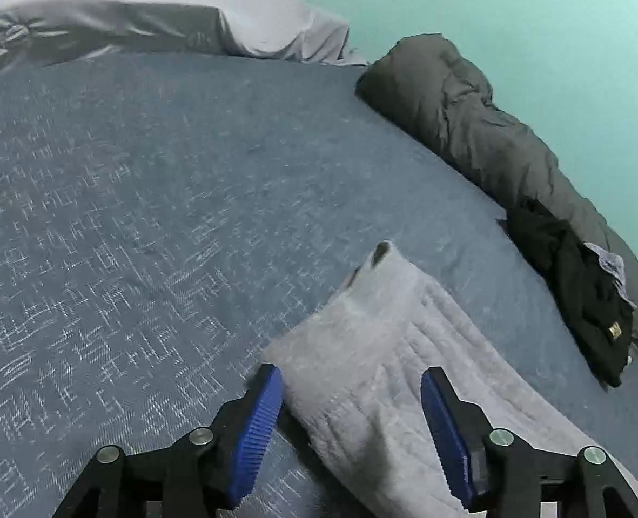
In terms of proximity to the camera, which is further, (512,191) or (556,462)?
(512,191)

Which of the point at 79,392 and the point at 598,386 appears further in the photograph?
the point at 598,386

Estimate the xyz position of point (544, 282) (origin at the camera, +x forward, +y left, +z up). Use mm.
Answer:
(501, -403, -36)

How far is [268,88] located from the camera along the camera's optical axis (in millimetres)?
534

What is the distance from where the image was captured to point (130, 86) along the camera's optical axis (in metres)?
0.338

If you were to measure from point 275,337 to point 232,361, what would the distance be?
1.35 inches

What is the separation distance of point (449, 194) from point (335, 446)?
0.519 m

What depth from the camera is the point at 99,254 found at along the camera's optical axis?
182 mm

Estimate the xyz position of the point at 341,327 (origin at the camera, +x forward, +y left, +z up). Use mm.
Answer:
(174, -12, -36)

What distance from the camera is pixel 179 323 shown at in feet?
0.592

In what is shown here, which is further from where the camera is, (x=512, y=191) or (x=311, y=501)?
(x=512, y=191)

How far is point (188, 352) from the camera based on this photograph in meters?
0.171

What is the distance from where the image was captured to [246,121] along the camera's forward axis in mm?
409

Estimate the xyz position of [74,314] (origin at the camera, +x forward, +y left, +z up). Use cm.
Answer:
(14.9, 13.9, -2.7)

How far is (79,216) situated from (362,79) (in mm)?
728

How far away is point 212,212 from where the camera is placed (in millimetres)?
258

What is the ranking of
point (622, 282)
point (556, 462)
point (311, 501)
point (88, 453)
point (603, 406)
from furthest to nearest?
1. point (622, 282)
2. point (603, 406)
3. point (311, 501)
4. point (88, 453)
5. point (556, 462)

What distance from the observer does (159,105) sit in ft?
1.111

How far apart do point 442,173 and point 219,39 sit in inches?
20.58

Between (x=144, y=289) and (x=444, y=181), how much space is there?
0.562 metres

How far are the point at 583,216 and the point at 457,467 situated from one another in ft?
2.606

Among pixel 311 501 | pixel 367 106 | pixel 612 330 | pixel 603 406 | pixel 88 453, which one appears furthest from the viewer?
pixel 367 106

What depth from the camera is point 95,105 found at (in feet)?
0.918
